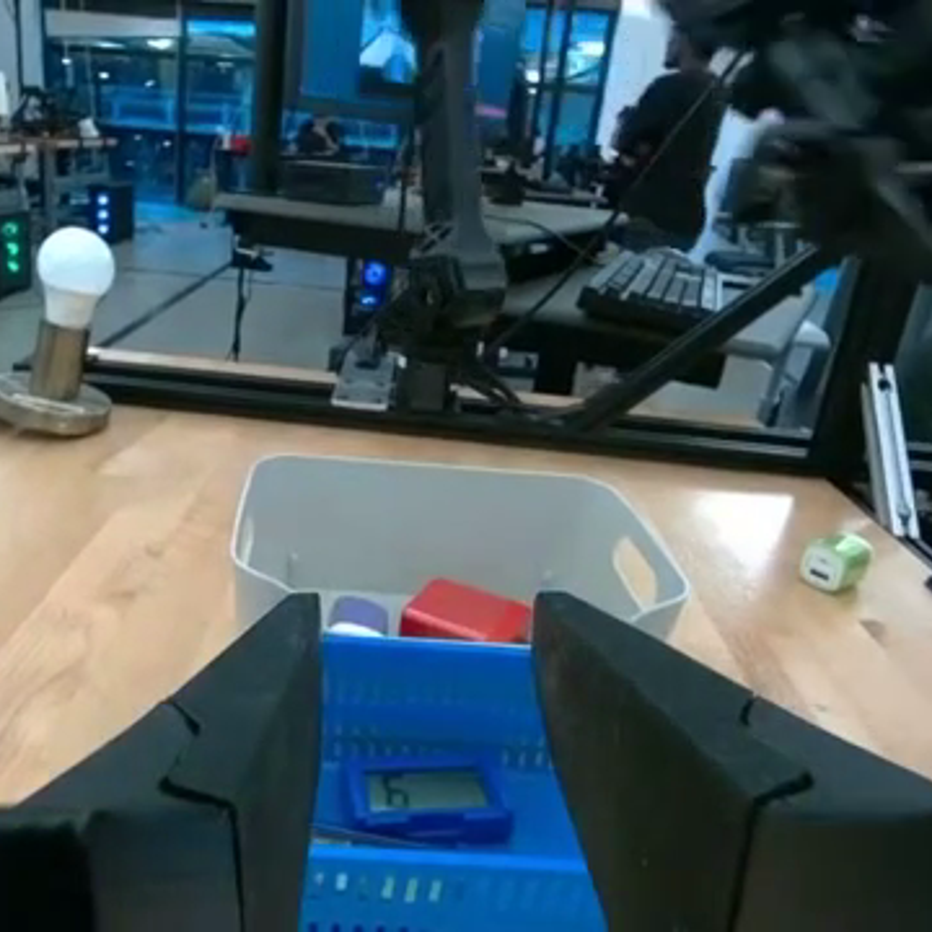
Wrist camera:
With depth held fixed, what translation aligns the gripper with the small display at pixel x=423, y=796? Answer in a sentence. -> You'd go 1.9 cm to the right and 16.7 cm down.
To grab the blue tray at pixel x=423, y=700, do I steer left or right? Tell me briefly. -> Right!
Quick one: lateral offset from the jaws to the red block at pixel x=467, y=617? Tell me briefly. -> 4.8 cm to the right, roughly.
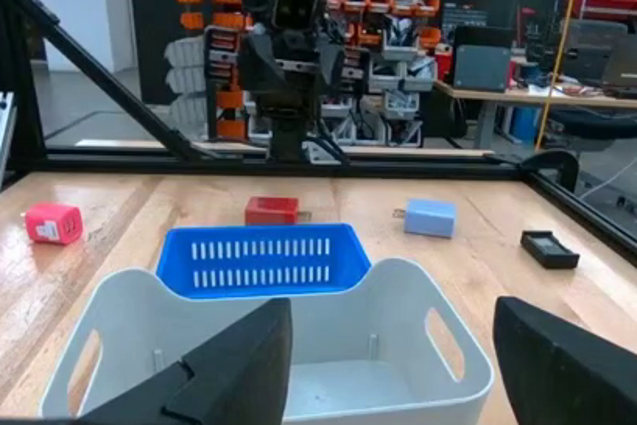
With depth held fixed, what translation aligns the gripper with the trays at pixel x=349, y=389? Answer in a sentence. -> You'd go 0.7 cm to the left and 15.3 cm down.
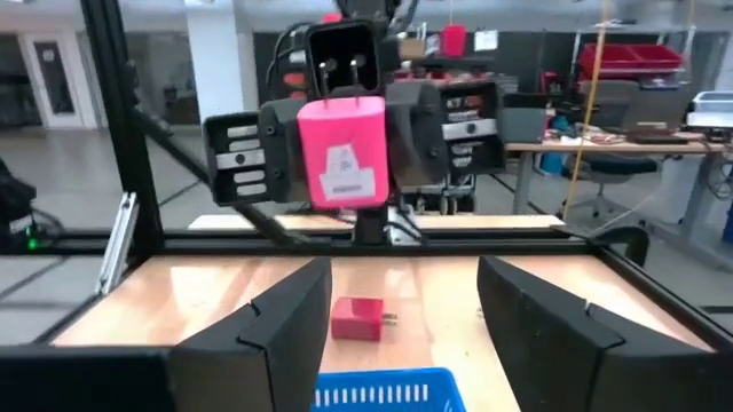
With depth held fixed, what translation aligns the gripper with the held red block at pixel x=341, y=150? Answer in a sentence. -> You'd go 2.2 cm to the left and 2.3 cm up.
